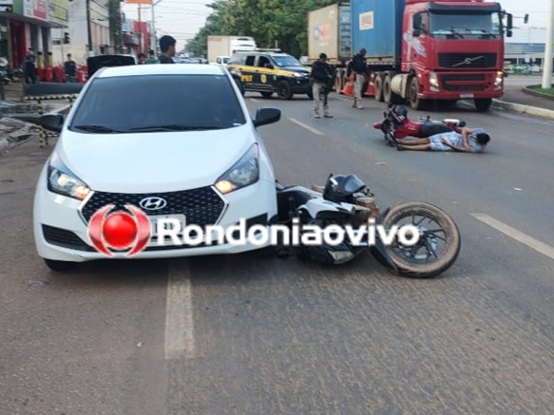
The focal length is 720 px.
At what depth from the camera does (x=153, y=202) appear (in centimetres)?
501

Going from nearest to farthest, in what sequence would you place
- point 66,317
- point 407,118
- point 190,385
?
point 190,385
point 66,317
point 407,118

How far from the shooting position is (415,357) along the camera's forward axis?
4.00 m

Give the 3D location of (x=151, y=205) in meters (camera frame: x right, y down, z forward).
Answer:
(-0.86, -0.01, 5.01)

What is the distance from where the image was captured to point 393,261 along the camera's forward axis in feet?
17.6

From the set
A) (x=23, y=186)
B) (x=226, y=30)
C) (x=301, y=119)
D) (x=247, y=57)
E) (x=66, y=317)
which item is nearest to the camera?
(x=66, y=317)

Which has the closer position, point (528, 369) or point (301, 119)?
point (528, 369)

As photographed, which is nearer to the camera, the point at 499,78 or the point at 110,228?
the point at 110,228

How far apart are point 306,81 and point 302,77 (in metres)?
0.23

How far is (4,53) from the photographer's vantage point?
3682cm

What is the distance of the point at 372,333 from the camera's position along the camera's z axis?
434cm

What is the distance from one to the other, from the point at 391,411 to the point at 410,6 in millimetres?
20228

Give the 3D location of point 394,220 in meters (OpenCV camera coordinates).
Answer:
(0.90, 0.10, 5.44)

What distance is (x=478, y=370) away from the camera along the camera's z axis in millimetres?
3809

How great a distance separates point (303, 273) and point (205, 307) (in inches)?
39.4

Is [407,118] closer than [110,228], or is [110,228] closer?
[110,228]

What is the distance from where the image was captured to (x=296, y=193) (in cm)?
602

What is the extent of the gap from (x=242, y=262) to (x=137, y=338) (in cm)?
158

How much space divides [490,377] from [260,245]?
2133mm

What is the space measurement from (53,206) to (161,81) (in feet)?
6.82

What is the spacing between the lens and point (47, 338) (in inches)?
176

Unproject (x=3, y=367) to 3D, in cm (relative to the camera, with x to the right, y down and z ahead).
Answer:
(-149, 87, 409)

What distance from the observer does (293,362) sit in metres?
3.99
